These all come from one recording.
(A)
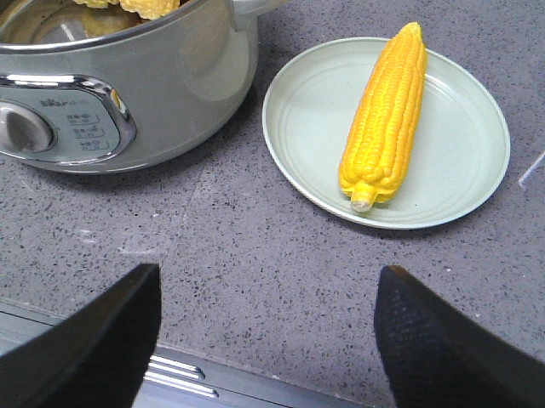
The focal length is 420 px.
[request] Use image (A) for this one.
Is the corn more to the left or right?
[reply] right
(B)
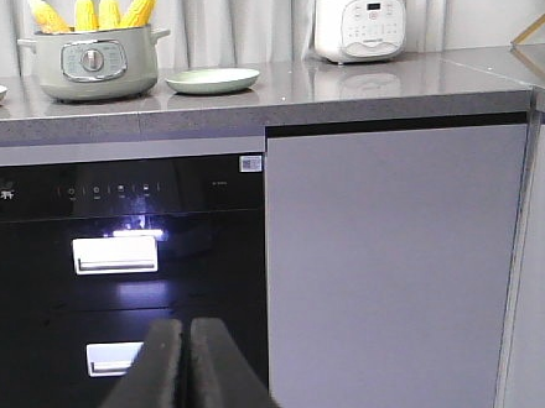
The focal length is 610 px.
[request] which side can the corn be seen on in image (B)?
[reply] left
